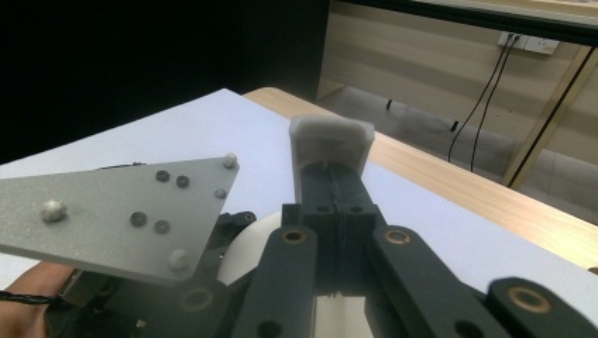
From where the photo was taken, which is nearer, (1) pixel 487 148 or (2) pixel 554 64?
(2) pixel 554 64

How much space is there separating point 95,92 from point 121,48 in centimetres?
11.7

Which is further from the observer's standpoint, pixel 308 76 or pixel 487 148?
pixel 487 148

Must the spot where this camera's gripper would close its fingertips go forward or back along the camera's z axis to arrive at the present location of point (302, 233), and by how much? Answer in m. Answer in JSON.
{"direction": "back", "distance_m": 0.040}

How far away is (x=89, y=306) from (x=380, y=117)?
1890mm

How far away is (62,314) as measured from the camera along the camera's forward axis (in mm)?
112

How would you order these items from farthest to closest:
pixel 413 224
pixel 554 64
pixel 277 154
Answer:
pixel 554 64 > pixel 277 154 > pixel 413 224

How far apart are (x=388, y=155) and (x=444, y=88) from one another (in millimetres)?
1069

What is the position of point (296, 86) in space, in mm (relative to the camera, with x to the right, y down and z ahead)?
(-4, -353, 1299)

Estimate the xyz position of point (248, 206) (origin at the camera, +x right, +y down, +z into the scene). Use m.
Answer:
(-0.049, 0.037, 0.310)

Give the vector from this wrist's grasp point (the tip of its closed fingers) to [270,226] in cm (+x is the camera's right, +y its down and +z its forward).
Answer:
(-2.2, 1.8, 3.2)

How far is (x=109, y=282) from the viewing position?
0.108 m

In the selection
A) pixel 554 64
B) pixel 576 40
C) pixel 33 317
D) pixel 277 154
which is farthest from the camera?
pixel 554 64

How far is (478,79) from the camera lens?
1.219 m

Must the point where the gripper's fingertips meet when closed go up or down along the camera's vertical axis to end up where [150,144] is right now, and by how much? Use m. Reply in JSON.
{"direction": "up", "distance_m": 0.041}

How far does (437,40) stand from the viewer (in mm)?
1237

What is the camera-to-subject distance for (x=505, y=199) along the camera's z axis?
36.5 cm

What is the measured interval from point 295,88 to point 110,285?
49.13 inches

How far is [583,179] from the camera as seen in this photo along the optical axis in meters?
1.446

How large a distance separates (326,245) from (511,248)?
0.278 m

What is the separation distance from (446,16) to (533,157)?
30.17 inches

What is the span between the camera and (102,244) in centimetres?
7.9

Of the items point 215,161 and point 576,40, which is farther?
point 576,40

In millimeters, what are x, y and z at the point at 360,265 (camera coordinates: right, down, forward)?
(17, 26, 81)

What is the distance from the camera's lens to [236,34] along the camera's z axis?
928mm

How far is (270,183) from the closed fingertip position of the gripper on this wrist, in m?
0.229

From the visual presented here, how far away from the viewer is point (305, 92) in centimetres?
137.0
